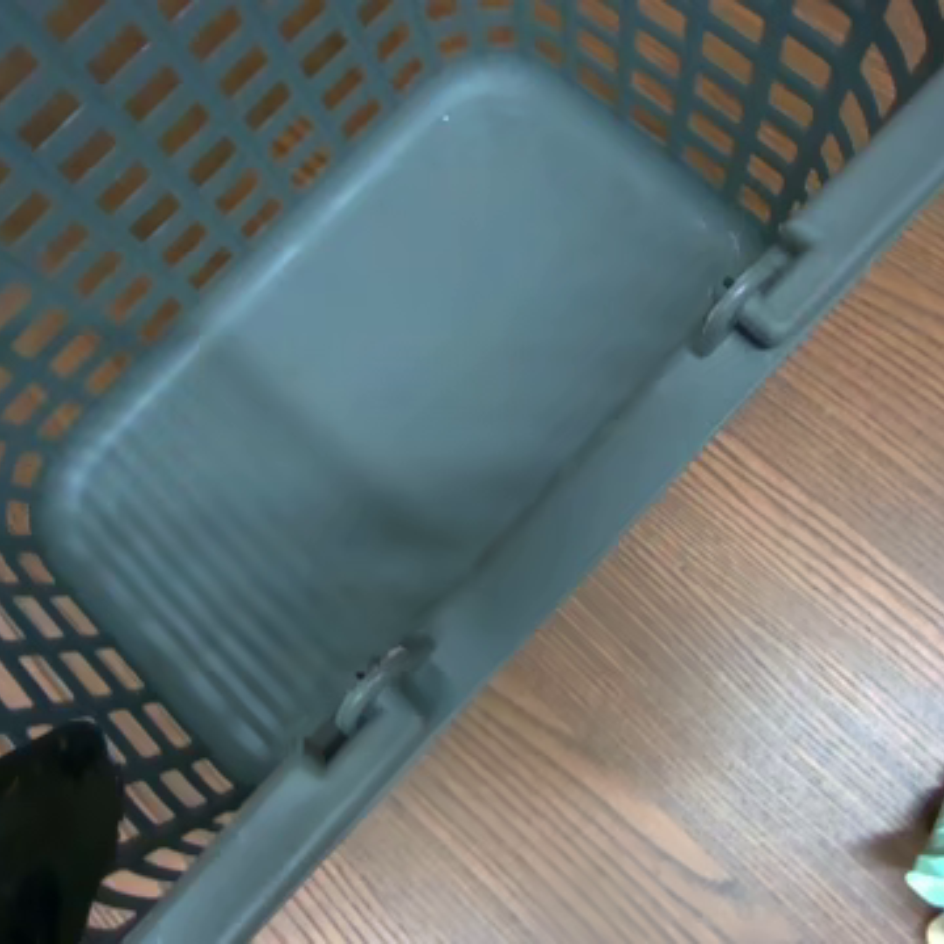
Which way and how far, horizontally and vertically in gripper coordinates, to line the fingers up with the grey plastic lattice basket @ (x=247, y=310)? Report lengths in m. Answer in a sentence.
Go 0.154 metres left and 0.048 metres down.
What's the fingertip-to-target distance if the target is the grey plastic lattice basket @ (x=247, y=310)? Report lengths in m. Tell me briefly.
About 0.404 metres.
